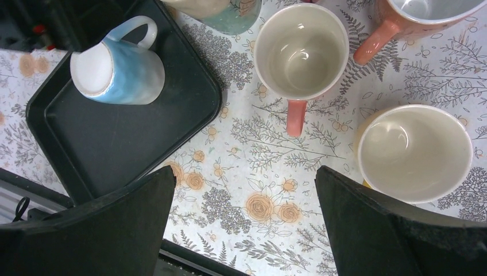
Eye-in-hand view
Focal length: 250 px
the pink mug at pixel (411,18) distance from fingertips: 17.3 centimeters
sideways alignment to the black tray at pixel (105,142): Left: 24.1 centimeters
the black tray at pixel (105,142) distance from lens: 42.6 centimeters
